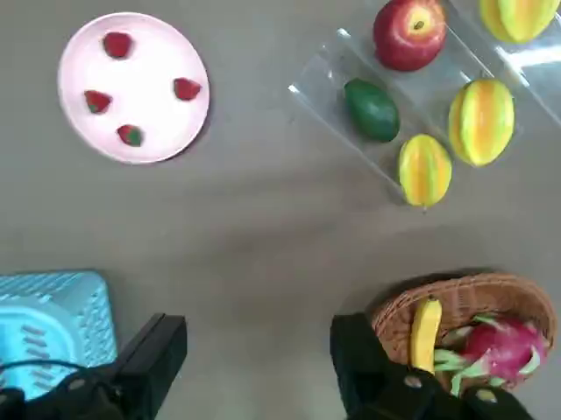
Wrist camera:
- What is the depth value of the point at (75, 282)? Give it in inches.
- 19.6 in.
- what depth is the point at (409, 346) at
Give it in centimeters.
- 62.2 cm.
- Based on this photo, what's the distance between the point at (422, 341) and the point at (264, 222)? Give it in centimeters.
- 34.3 cm.
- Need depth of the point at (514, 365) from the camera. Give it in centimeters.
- 54.4 cm.
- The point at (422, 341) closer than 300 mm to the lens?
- No.
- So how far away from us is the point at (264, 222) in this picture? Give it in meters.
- 0.555 m.
